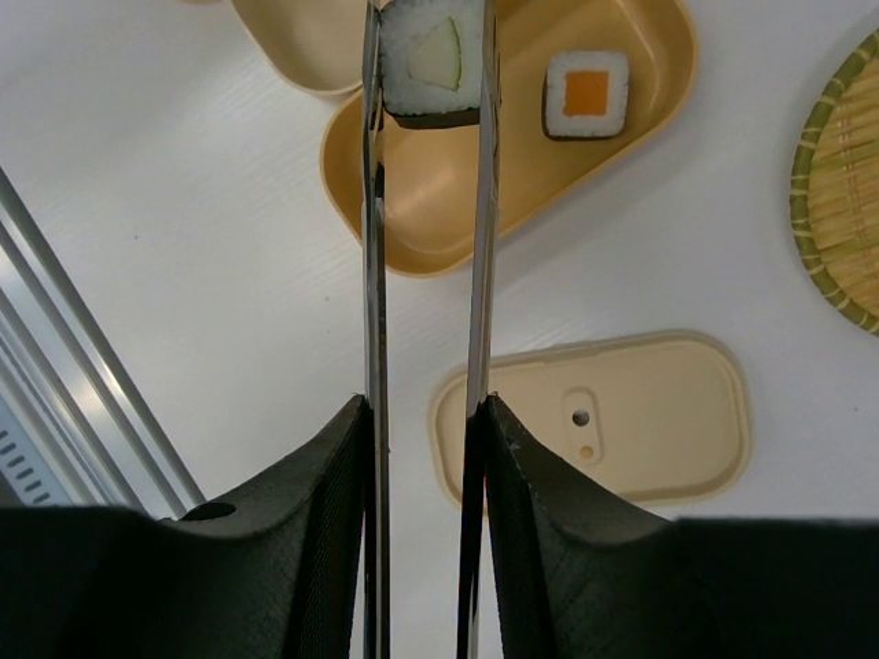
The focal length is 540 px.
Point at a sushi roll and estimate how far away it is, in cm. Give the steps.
Location: (587, 81)
Edges: (585, 51), (585, 137)
Apparent size = 137 - 51 = 86 px
True size: about 4.1 cm
Depth = focal length * true size / apparent size = 540 * 4.1 / 86 = 25.7 cm
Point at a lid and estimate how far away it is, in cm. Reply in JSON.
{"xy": [646, 412], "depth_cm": 31.7}
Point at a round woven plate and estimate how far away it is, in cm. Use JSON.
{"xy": [834, 179], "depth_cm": 27.0}
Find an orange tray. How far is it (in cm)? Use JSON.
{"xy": [431, 164], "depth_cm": 30.8}
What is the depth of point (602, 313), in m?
0.316
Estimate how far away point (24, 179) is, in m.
0.350
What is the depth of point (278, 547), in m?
0.060
